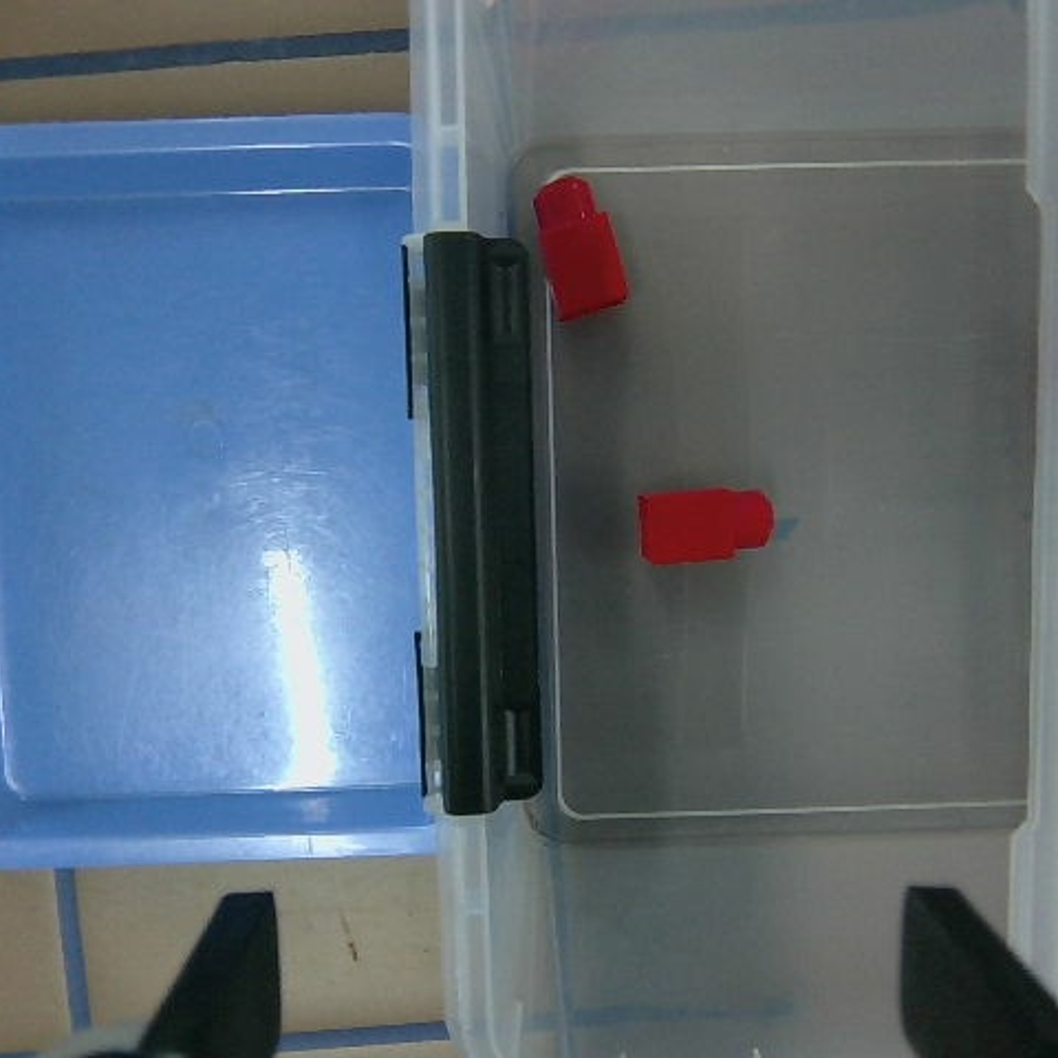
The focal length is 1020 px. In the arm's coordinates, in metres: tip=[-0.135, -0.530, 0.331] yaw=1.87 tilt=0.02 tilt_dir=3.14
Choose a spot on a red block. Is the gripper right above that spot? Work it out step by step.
Red block: pixel (704, 523)
Going straight down, the gripper lands at: (552, 671)
Offset right in the image: about 0.072 m
Offset up in the image: about 0.036 m
Image right, in the arm's axes = (cos(yaw), sin(yaw)) = (cos(1.87), sin(1.87)) = (-0.295, 0.956)
Image up, in the arm's axes = (-sin(yaw), cos(yaw)) = (-0.956, -0.295)
Move = offset right * image right + offset up * image up = 0.072 * (-0.295, 0.956) + 0.036 * (-0.956, -0.295) = (-0.056, 0.058) m
Target = tip + move = (-0.135, -0.530) + (-0.056, 0.058) = (-0.191, -0.472) m
Length of the move = sqrt((-0.056)^2 + 0.058^2) = 0.081 m
Lined up (within 0.02 m)? 0.081 >= 0.02, so no
